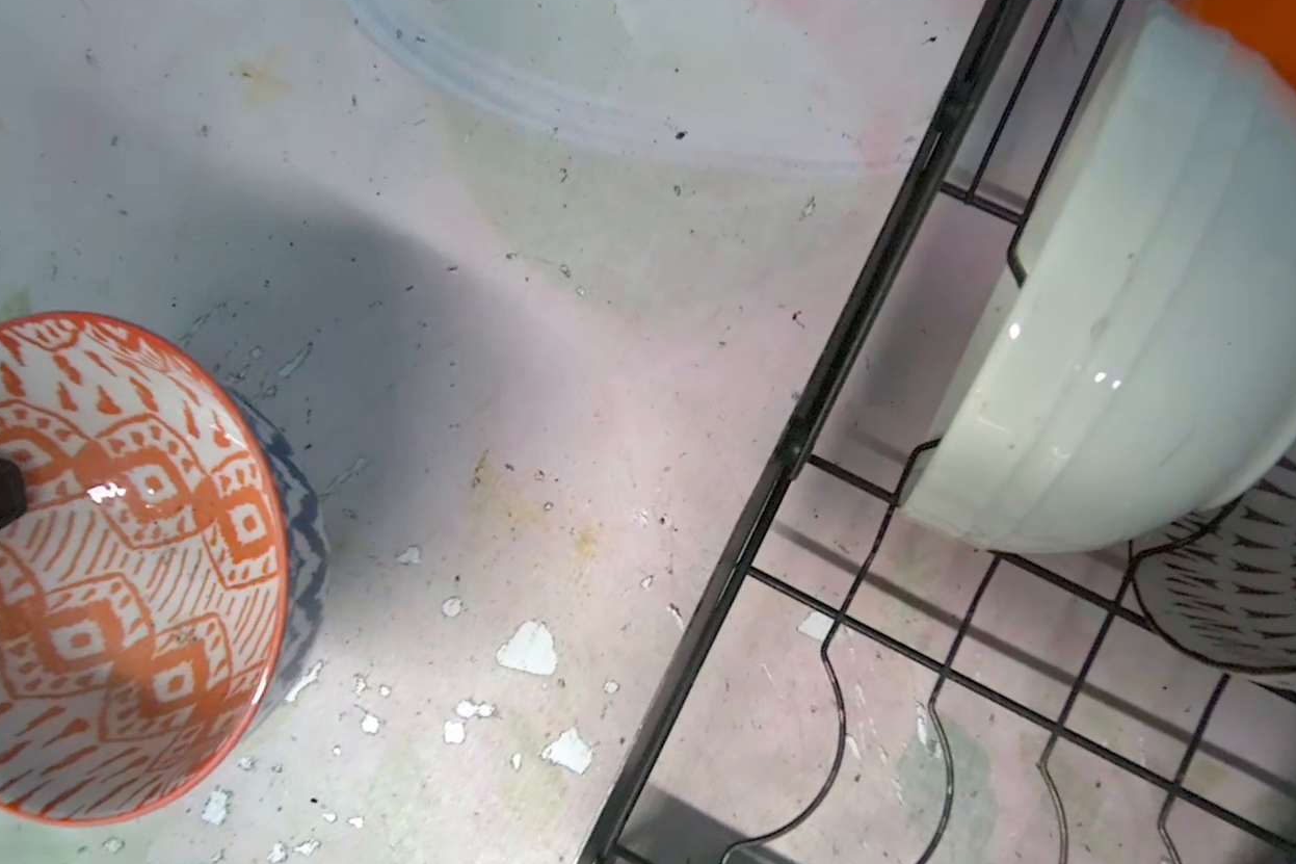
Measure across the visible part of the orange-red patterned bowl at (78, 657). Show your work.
Real size ≈ 12.2 cm
Opposite edges: (52, 821), (113, 320)
Size in the image = √((113 − 52)² + (821 − 320)²) = 505 px
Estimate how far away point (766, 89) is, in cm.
25.9
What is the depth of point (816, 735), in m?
0.235
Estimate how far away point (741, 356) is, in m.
0.251
